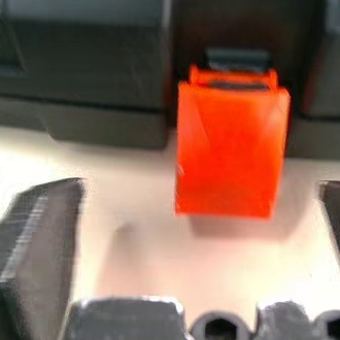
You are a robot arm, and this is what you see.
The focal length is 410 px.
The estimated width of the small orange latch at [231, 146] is 2.6 cm.
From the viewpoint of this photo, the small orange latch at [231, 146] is 9.7 cm away.
